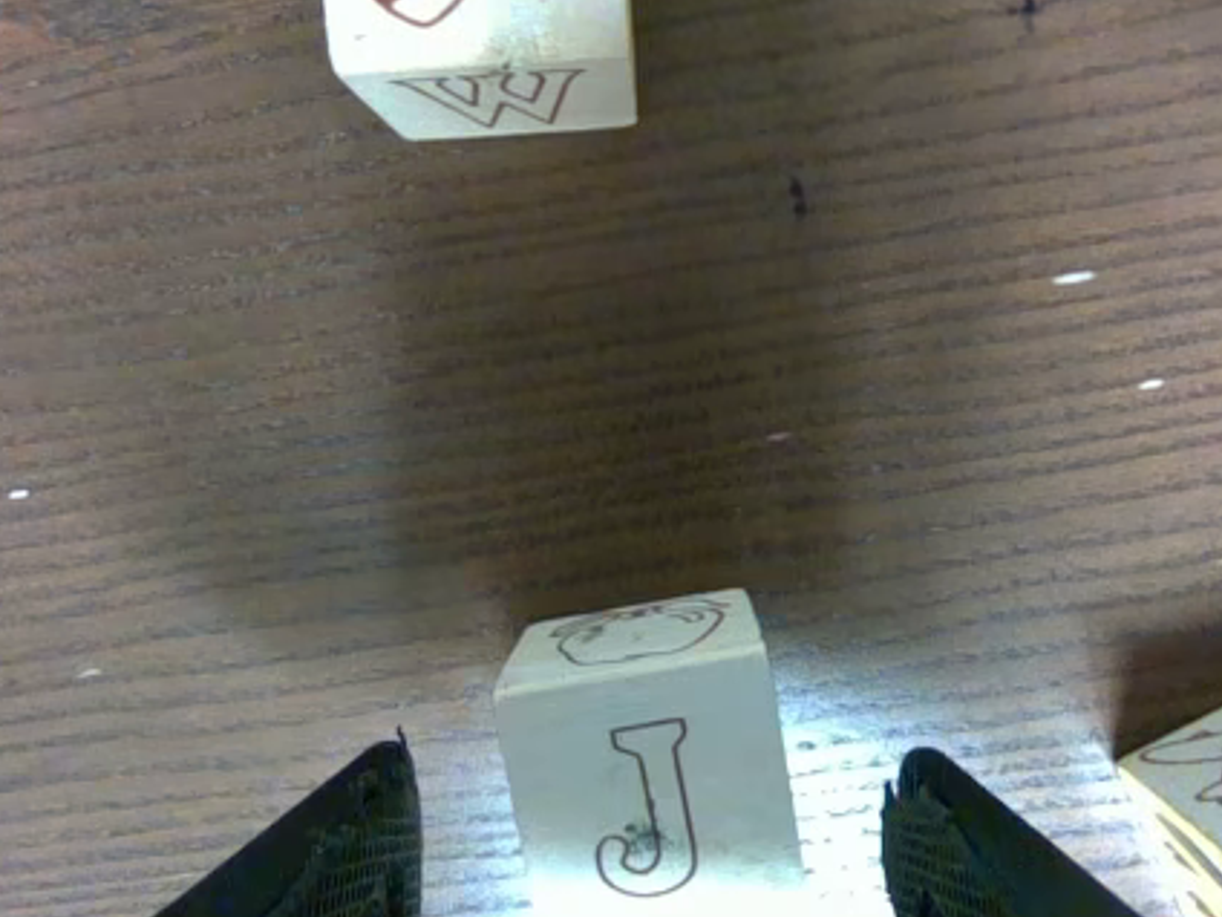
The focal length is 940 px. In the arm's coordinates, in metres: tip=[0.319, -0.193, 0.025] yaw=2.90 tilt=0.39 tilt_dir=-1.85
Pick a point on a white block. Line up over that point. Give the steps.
White block: at (638, 728)
Going straight down, the gripper lands at: (646, 781)
Error right in the image: about 0.000 m
Error up in the image: about 0.006 m
Image right, in the arm's axes = (cos(yaw), sin(yaw)) = (cos(2.90), sin(2.90)) = (-0.971, 0.239)
Image up, in the arm's axes = (-sin(yaw), cos(yaw)) = (-0.239, -0.971)
Move = error right * image right + error up * image up = 0.000 * (-0.971, 0.239) + 0.006 * (-0.239, -0.971) = (-0.001, -0.006) m
New position = tip + move = (0.319, -0.193) + (-0.001, -0.006) = (0.318, -0.199) m
Distance to move = sqrt((-0.001)^2 + (-0.006)^2) = 0.006 m
Already lined up (within 0.02 m)? 0.006 < 0.02, so yes
